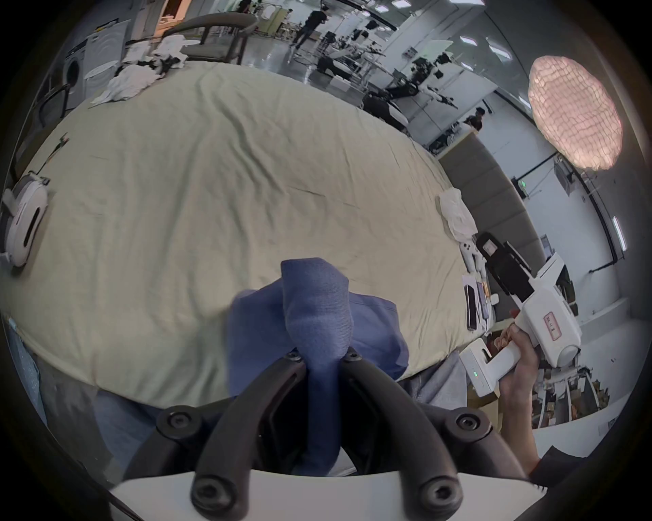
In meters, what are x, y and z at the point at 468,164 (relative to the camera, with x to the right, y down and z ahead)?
(0.883, -0.602, 0.884)

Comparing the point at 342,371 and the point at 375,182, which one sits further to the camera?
the point at 375,182

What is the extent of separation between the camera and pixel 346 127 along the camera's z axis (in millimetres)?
592

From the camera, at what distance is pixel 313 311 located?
100 millimetres

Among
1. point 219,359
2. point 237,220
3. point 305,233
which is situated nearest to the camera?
point 219,359

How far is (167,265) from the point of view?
200 millimetres

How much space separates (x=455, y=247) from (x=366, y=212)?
18.41 inches

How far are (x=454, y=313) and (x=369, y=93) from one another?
2903 mm

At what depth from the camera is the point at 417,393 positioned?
345mm

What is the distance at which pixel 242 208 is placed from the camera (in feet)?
0.938

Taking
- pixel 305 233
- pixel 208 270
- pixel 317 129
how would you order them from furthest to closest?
pixel 317 129 > pixel 305 233 > pixel 208 270

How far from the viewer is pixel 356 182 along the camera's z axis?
0.463 metres

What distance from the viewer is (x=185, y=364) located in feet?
0.561

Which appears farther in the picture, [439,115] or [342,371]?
[439,115]

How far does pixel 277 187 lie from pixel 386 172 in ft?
1.356

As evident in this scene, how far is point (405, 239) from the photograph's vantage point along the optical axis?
47.6 cm

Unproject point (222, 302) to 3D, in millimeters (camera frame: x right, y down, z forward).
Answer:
(-135, 54, 224)

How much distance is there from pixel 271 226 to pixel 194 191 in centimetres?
14.7

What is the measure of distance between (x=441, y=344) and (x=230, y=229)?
530 millimetres

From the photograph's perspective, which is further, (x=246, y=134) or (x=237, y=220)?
(x=246, y=134)

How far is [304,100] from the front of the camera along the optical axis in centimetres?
55.3

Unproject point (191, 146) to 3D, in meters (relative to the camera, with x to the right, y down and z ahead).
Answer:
(-0.267, -0.228, 0.275)

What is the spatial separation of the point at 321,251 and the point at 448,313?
1.342ft
